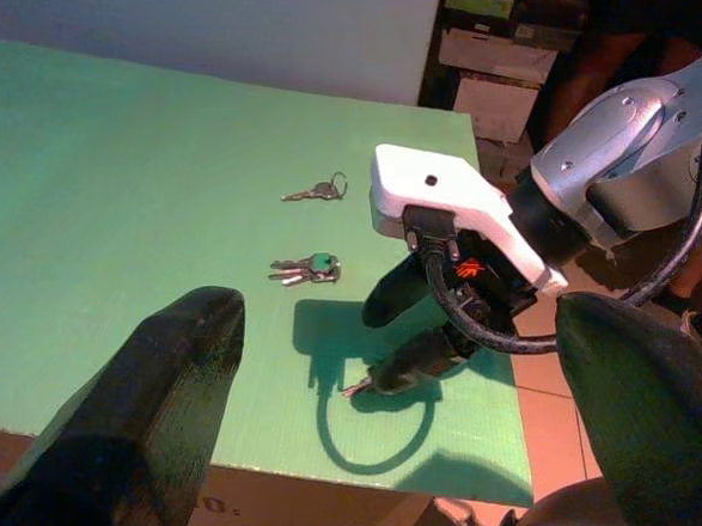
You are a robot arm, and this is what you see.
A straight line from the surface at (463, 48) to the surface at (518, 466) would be 0.877 m long.
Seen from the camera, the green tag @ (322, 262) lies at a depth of 0.374 m.
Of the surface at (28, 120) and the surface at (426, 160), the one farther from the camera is the surface at (28, 120).
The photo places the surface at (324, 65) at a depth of 0.590 m.
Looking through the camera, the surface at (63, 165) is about 0.425 m away.
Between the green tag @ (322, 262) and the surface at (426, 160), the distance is 0.173 m.
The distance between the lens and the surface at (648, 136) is 0.192 m.
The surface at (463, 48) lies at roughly 0.957 m from the camera.
